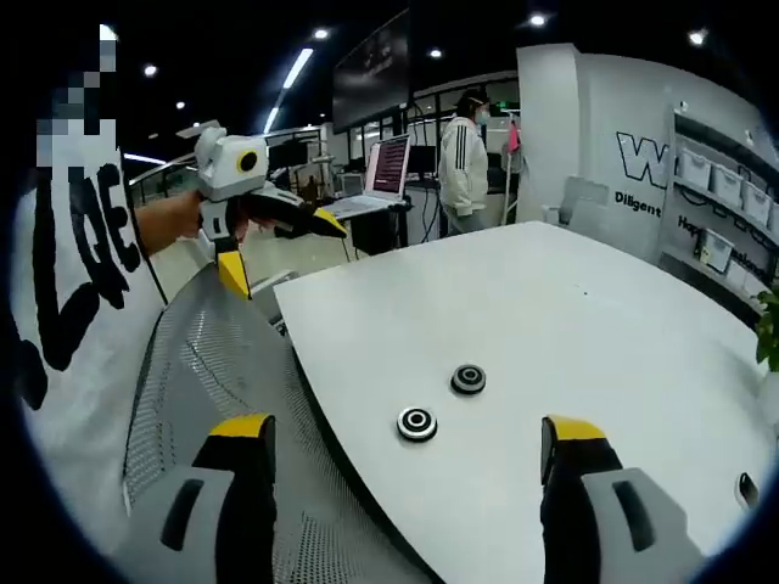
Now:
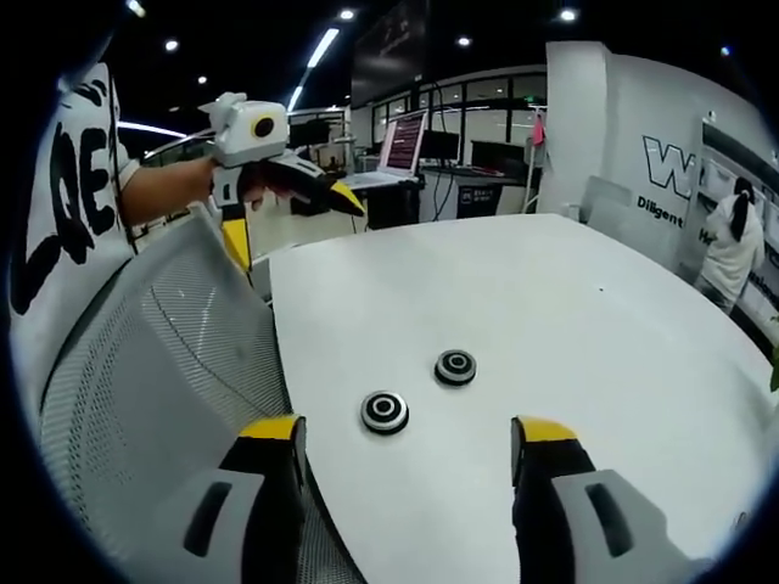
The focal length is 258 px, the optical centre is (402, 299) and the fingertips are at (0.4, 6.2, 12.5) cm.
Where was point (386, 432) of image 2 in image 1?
[421, 440]
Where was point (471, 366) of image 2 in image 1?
[482, 377]
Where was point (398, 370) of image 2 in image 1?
[420, 386]
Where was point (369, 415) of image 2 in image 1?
[405, 427]
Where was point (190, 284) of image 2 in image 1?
[214, 322]
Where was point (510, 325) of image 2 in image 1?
[510, 337]
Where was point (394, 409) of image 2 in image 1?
[426, 420]
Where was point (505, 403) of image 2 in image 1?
[522, 407]
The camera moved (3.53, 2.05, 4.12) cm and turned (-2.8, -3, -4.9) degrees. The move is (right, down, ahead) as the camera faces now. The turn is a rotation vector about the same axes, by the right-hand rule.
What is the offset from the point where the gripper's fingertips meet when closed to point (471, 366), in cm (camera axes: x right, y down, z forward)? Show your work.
In image 1: (482, 377)
Lens distortion: too large to triangulate
Depth by eye ≈ 25.8 cm
Right of the camera ≈ 7.3 cm
Down from the camera ≈ 7.1 cm
Offset = (right, down, depth) - fingertips = (7.3, 7.1, 25.8) - (0.4, 6.2, 12.5) = (6.9, 0.9, 13.3) cm
Is that point where the fingertips would close? no
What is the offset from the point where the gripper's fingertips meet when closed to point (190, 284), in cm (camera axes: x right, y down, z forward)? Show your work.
In image 1: (214, 322)
Lens distortion: too large to triangulate
Depth by eye ≈ 21.1 cm
Right of the camera ≈ -23.1 cm
Down from the camera ≈ -1.6 cm
Offset = (right, down, depth) - fingertips = (-23.1, -1.6, 21.1) - (0.4, 6.2, 12.5) = (-23.5, -7.8, 8.6) cm
Is that point where the fingertips would close? no
